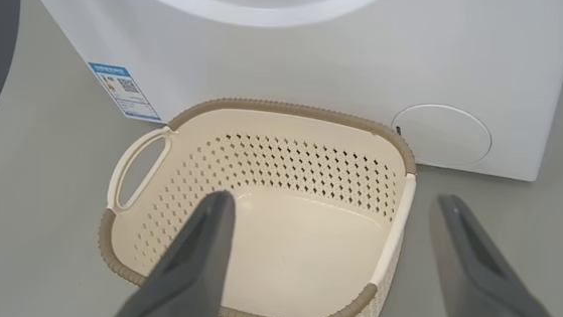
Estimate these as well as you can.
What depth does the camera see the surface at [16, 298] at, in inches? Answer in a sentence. The depth of the surface at [16, 298] is 24.2 in.
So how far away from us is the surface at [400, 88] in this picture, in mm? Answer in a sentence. Relative to the camera, the surface at [400, 88] sits at a depth of 468 mm.
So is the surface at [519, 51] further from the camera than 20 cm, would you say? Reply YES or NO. YES
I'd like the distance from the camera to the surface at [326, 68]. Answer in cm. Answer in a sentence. Seen from the camera, the surface at [326, 68] lies at a depth of 48.7 cm.
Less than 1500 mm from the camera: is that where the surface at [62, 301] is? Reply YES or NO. YES
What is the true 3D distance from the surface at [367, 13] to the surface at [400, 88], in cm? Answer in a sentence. A string stretched from the surface at [367, 13] to the surface at [400, 88] would measure 8.9 cm.
